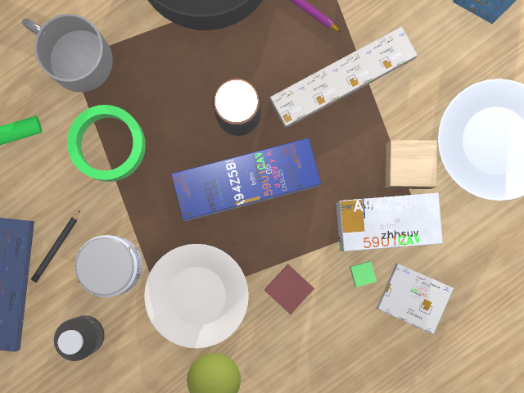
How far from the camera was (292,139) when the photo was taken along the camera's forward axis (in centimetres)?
170.9

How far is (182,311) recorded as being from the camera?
66.73 inches

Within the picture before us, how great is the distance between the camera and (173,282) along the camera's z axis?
1697mm

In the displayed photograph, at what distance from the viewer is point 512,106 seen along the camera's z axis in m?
1.705

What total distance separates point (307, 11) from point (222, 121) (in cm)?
23.0

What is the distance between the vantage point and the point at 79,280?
160.5 centimetres

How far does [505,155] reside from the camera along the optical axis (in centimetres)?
170.5

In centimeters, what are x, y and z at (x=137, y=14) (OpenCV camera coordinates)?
(-17.2, -25.1, 171.7)

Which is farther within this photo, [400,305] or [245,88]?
[400,305]

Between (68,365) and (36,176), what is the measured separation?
0.858 ft

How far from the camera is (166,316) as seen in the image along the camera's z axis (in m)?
1.689

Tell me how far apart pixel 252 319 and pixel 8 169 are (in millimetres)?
392

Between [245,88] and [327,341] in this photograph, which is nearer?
[245,88]

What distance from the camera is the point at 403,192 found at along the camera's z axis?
1.706 meters

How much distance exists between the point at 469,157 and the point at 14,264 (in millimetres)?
632

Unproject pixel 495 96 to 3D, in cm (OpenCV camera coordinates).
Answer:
(31.9, -13.7, 170.2)

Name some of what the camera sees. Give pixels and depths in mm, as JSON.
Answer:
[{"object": "plate", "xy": [196, 295], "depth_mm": 1696}]
